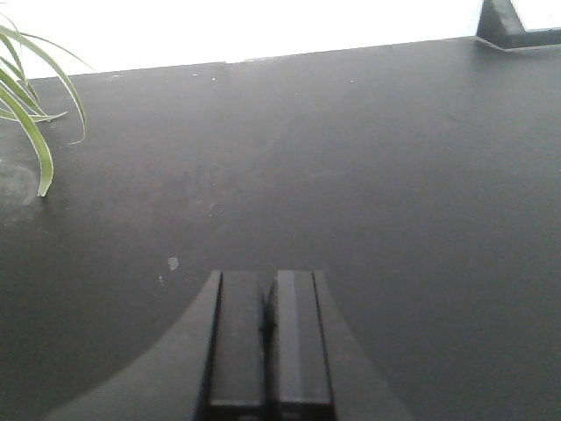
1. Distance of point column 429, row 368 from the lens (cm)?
Maybe 24.3 centimeters.
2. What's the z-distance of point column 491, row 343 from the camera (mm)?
254 millimeters, roughly.
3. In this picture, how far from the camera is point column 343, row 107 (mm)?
Close to 575 millimeters.
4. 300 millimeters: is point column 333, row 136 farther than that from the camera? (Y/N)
Y.
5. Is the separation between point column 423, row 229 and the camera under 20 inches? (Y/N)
Y.
